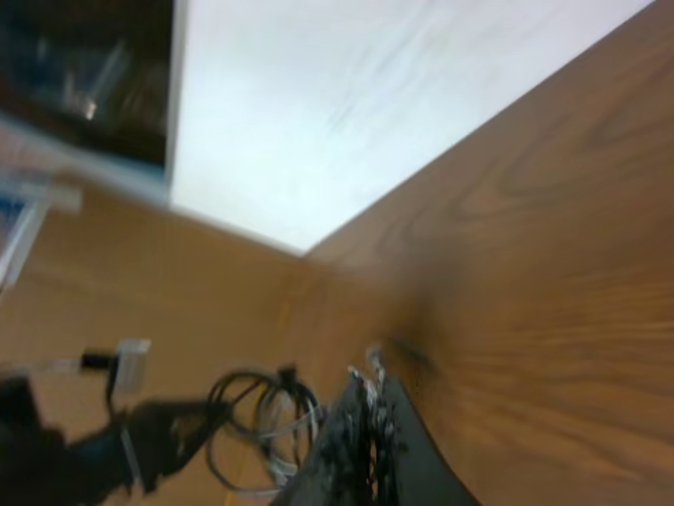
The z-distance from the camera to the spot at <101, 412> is 996 millimetres.
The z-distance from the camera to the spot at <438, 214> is 567 millimetres.
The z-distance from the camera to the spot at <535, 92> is 455 millimetres.
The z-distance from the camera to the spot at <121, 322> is 1049 millimetres.
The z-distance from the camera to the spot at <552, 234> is 365 millimetres.
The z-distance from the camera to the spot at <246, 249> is 1176 millimetres.
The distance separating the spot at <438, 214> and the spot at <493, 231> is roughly 130 millimetres.
